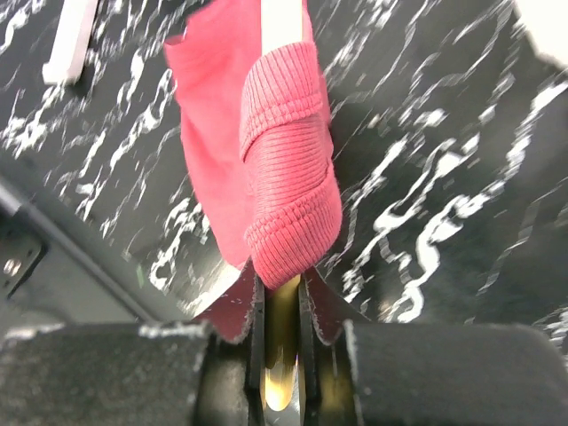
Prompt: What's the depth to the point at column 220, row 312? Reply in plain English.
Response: I'd estimate 3.3 inches.

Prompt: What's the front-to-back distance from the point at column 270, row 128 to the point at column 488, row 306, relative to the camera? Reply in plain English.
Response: Just about 7.4 inches.

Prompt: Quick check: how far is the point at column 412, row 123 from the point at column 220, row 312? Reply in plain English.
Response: I get 11.9 inches.

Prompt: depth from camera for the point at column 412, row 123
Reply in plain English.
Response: The camera is 13.0 inches from the point at column 412, row 123.

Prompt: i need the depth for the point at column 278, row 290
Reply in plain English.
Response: I'd estimate 4.2 inches.

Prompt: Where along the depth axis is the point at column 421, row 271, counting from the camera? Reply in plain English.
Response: 11.8 inches.

